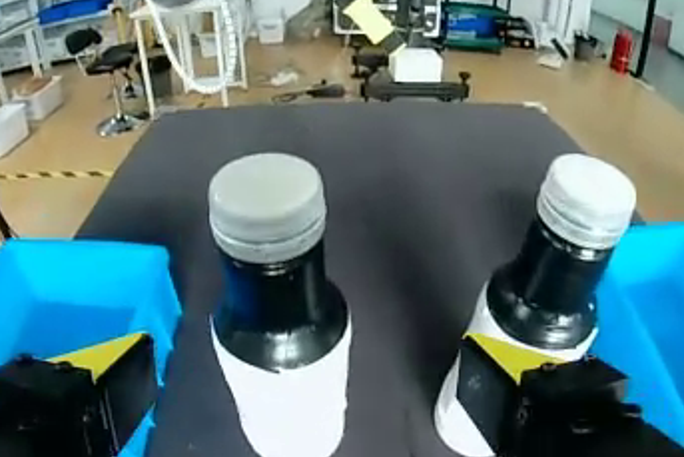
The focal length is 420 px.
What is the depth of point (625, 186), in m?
0.135
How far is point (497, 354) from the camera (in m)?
0.089
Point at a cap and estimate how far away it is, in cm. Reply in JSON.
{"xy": [266, 206], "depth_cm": 13.1}
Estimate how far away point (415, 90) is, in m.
2.449
